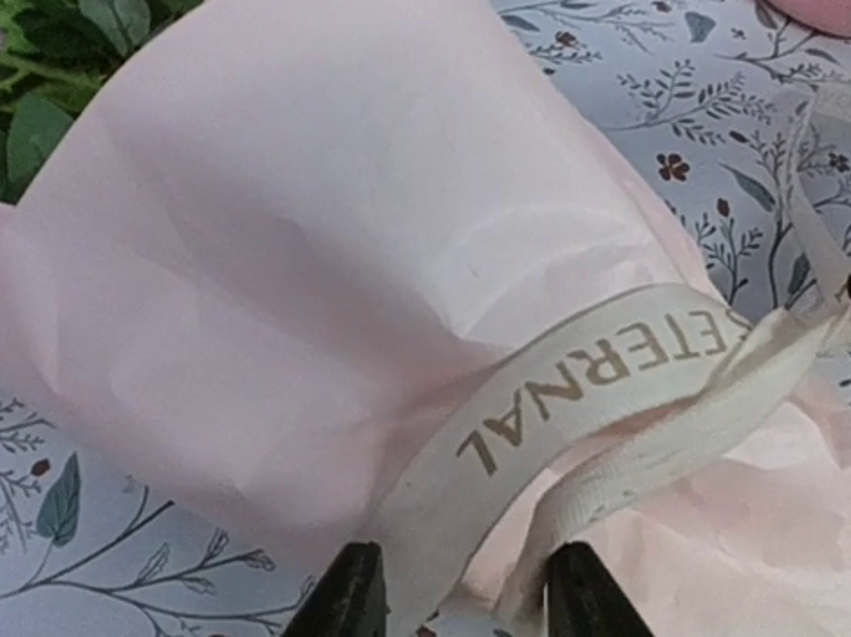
Give the pixel coordinates of a cream woven ribbon.

617,374

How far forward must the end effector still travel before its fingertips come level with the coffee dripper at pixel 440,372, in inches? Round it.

This image doesn't seem to have a coffee dripper in it.

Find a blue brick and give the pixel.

There isn't a blue brick in this view.

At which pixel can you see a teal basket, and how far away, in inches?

There isn't a teal basket in this view.

